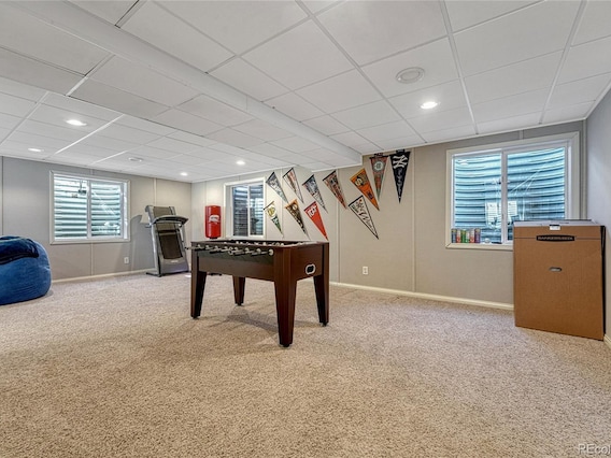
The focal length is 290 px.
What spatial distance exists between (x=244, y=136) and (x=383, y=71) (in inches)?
69.3

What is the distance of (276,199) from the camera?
5.94 m

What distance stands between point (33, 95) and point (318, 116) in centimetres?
270

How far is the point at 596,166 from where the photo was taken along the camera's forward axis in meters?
2.85

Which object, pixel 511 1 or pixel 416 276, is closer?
pixel 511 1

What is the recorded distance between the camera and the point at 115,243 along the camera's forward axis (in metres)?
6.24

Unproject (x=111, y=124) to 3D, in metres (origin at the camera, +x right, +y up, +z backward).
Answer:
(-2.30, 1.24, -3.41)

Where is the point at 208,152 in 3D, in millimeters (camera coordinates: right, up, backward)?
(-1571, 1245, -4668)

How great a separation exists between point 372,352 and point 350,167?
3.26 meters

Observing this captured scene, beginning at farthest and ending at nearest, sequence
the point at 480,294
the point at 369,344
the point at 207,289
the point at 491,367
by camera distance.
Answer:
the point at 207,289 > the point at 480,294 > the point at 369,344 > the point at 491,367

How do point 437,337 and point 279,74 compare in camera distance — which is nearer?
point 279,74

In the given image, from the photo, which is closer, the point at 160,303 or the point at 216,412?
the point at 216,412

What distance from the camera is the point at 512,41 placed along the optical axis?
1895mm

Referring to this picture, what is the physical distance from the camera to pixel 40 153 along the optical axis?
4691 millimetres

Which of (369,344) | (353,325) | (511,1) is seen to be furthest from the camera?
(353,325)

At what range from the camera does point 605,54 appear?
203cm

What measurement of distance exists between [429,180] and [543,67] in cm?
205

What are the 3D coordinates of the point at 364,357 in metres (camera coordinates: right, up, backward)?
(0.47, -1.02, -2.32)

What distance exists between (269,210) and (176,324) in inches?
132

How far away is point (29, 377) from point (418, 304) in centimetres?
390

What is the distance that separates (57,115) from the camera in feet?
10.3

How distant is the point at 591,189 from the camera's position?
3019mm

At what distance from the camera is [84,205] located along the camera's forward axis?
5.88 metres
